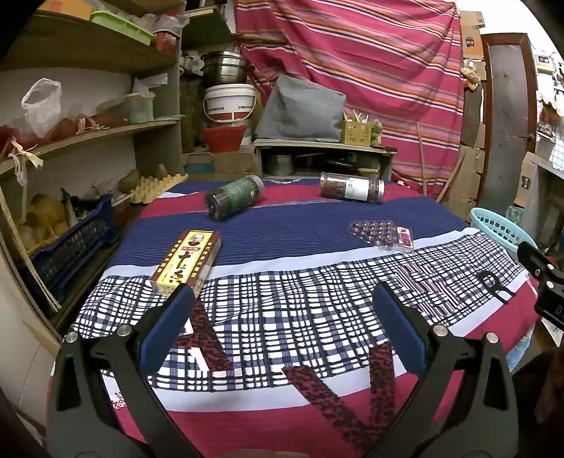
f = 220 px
### Which is closer to the camera if you compare the white-labelled jar located at 351,187 and the cloth-covered table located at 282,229?
A) the cloth-covered table
B) the white-labelled jar
A) the cloth-covered table

### The white-labelled jar located at 351,187 — how wide is it in reality?
A) 2.1 in
B) 1.0 in
C) 1.5 in
A) 2.1 in

### Check which of the bucket and the dark green-labelled jar located at 234,196 is farther from the camera.
A) the dark green-labelled jar
B) the bucket
B) the bucket

### Estimate the distance from the camera to the low cabinet.
A) 67.7 in
B) 46.7 in
B) 46.7 in

